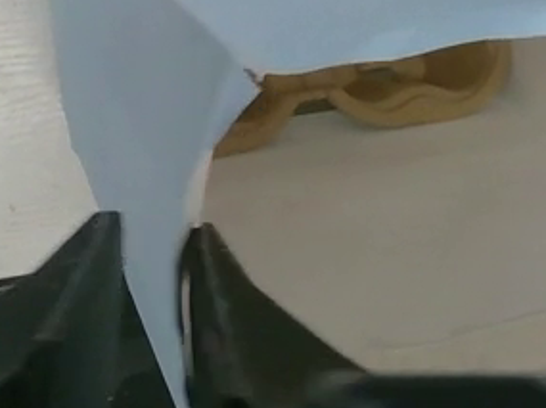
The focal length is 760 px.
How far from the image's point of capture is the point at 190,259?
121 mm

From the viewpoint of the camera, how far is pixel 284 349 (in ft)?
0.278

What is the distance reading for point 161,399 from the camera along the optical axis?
0.476 metres

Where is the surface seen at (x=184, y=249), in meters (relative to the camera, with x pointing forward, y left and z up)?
(0.128, 0.015, -0.008)

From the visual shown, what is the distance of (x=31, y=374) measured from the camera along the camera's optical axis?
0.235ft

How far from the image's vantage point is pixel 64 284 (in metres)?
0.103

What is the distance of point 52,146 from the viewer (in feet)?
1.238

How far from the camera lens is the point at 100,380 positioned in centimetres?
11.3

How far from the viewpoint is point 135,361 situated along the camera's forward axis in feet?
1.491

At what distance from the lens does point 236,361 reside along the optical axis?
0.263 ft
